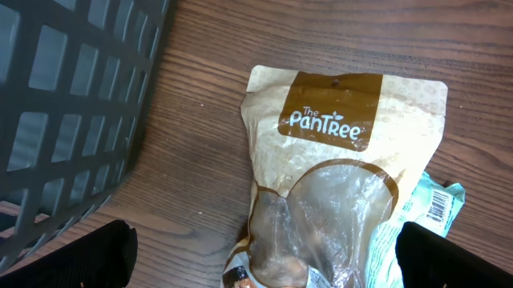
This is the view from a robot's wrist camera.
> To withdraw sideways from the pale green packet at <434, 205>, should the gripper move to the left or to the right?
left
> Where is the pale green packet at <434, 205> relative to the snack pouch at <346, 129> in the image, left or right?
right
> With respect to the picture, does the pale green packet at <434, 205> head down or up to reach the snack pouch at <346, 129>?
up
